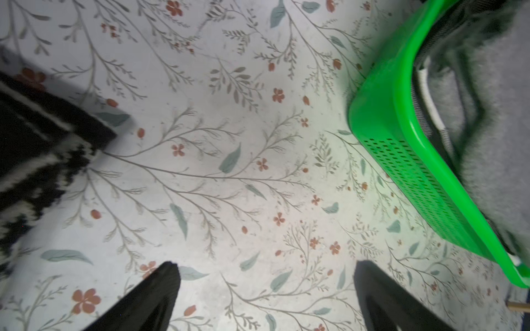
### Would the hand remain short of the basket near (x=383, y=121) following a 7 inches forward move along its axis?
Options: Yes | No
No

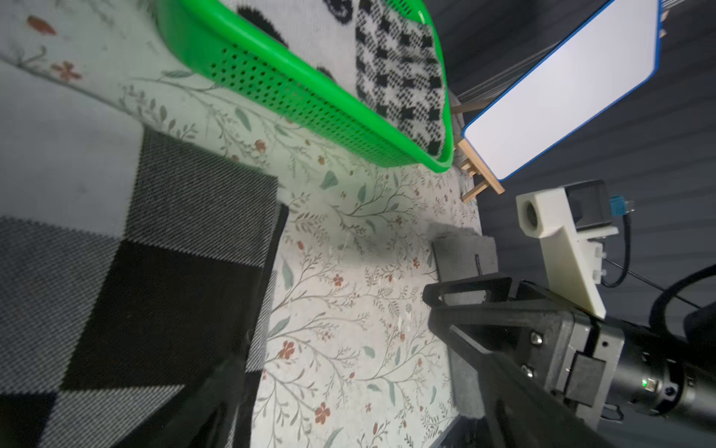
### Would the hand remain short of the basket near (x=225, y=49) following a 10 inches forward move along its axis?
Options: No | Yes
No

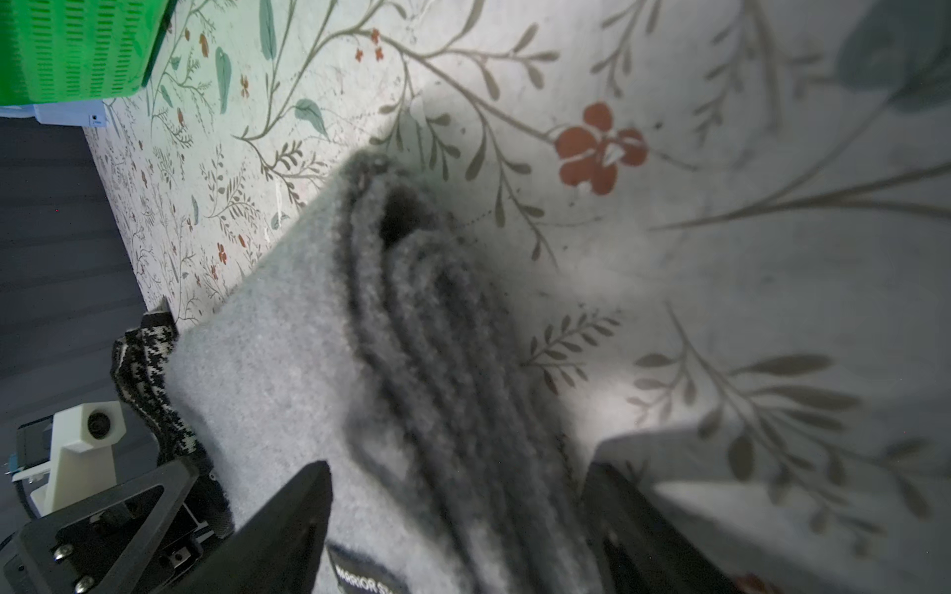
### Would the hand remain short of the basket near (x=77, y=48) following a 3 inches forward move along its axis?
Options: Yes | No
Yes

